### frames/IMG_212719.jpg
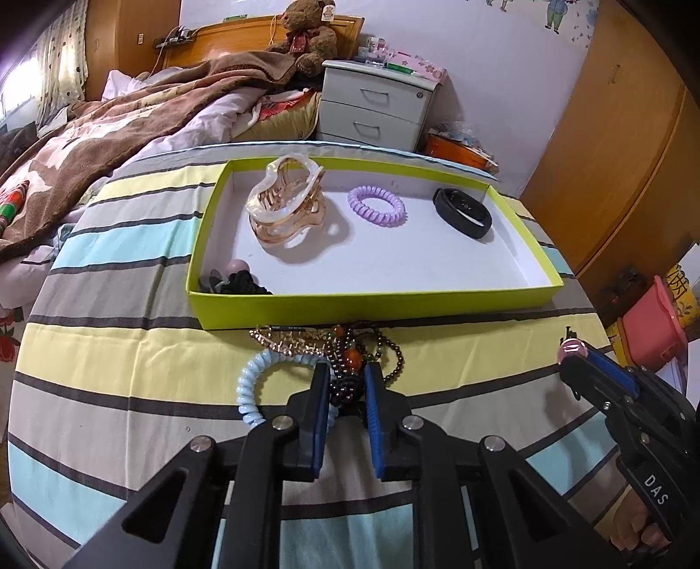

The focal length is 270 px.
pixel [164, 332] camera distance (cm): 13.1
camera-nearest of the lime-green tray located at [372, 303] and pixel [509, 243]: lime-green tray located at [372, 303]
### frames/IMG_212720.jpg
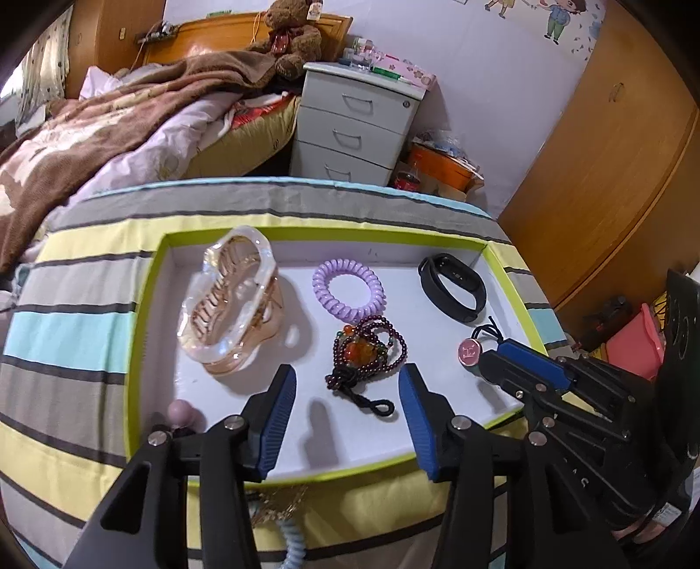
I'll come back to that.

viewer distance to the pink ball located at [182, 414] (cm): 10.6
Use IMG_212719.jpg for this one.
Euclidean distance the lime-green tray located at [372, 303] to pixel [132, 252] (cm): 18.6
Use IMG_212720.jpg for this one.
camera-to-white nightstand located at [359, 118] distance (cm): 73.1
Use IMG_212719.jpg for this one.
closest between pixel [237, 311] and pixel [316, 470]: pixel [316, 470]
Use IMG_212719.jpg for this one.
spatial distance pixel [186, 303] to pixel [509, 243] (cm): 29.0
